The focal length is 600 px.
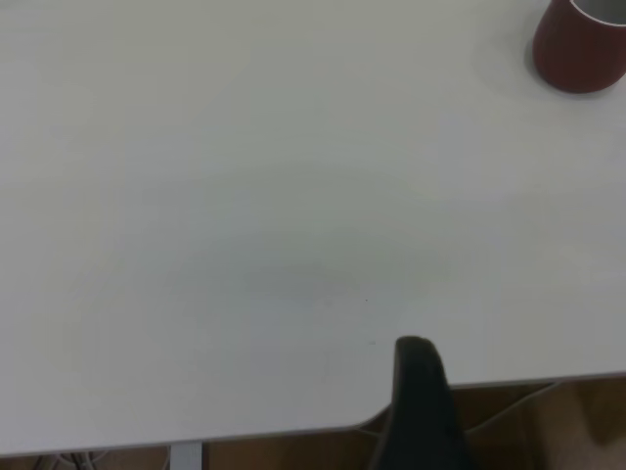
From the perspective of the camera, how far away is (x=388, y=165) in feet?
1.730

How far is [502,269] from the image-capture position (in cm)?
48.8

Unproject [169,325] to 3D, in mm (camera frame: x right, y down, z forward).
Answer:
(-118, 66, 473)

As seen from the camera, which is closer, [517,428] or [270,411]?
[270,411]

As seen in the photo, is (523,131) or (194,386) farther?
(523,131)

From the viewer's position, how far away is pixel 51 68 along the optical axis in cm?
57.3

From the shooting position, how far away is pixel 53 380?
1.501ft

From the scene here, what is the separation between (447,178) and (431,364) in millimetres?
429

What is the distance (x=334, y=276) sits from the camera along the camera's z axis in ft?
1.599

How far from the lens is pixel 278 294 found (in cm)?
48.2

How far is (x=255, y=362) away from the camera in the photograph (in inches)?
18.14

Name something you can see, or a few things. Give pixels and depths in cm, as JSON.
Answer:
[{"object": "red cup", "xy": [579, 44], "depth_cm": 48.5}]

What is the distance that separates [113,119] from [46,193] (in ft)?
0.292

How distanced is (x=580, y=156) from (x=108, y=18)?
465 millimetres

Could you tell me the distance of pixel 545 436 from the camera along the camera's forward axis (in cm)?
120.0

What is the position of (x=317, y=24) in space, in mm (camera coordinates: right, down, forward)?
(-2, -213, 591)

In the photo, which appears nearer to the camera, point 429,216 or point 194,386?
point 194,386

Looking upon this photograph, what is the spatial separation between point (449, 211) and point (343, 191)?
9.2 cm
